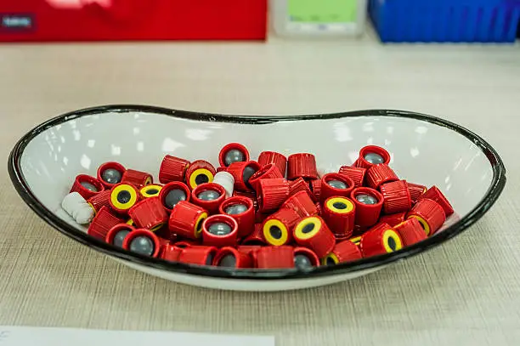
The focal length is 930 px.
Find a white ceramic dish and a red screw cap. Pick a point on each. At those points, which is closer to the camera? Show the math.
White ceramic dish: pixel (284, 136), depth ≈ 50.5 cm
Red screw cap: pixel (340, 216), depth ≈ 43.3 cm
Depths: 43.3 < 50.5
Answer: red screw cap
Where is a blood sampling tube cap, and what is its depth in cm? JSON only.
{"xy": [142, 242], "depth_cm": 41.5}
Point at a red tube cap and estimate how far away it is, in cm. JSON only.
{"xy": [219, 231], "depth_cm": 42.4}
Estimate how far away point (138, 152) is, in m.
0.51
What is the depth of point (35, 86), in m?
0.64
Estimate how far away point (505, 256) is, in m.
0.46
